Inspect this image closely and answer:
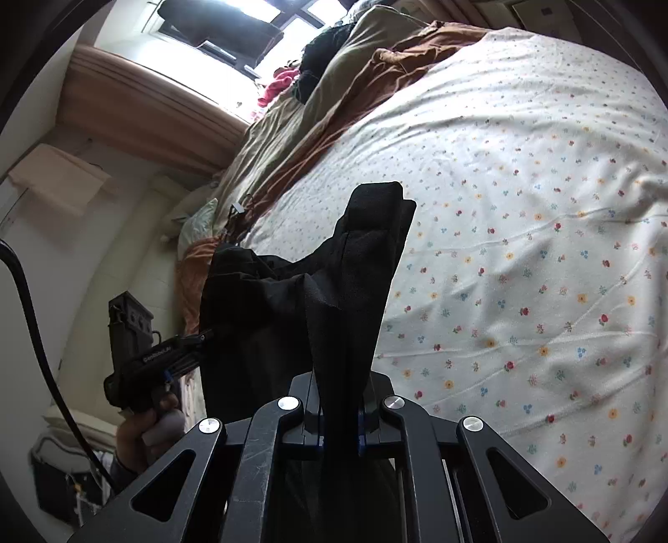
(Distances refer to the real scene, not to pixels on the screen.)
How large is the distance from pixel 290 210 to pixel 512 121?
543mm

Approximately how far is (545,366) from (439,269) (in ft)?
0.442

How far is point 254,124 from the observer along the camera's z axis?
121.2 cm

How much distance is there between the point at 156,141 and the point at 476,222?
6.267 feet

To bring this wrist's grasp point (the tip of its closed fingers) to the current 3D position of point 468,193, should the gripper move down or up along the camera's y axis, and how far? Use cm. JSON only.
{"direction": "up", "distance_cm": 13.9}

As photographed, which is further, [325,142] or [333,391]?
[325,142]

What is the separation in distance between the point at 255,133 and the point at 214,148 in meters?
0.377

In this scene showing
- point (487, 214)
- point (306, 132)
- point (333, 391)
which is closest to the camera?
point (333, 391)

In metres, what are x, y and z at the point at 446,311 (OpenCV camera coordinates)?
(0.094, 0.020, 0.209)

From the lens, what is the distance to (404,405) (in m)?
0.078

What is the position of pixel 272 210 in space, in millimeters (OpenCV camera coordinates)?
(-201, -244, 763)

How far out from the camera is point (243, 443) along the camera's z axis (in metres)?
0.063

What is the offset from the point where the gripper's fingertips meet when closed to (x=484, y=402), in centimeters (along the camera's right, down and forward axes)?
(10.4, 4.5, 2.1)

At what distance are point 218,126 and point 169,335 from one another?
1.238 meters

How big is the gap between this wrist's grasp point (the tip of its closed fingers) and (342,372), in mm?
39

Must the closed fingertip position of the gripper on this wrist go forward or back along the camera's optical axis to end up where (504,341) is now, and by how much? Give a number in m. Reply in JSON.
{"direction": "forward", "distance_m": 0.028}

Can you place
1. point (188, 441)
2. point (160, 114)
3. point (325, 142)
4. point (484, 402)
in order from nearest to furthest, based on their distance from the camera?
point (188, 441)
point (484, 402)
point (325, 142)
point (160, 114)

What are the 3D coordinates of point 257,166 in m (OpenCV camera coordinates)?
(-0.363, -0.560, 1.044)

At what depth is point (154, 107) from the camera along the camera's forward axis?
3.230 feet

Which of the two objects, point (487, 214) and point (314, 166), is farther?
point (314, 166)

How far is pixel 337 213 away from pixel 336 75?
24.32 inches

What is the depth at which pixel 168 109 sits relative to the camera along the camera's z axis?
1.027 meters

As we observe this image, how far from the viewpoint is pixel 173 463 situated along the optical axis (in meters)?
0.048

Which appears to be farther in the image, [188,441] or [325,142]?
[325,142]

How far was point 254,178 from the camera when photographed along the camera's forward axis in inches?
39.30

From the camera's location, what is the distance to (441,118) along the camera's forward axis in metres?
0.324

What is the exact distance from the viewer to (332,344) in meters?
0.093
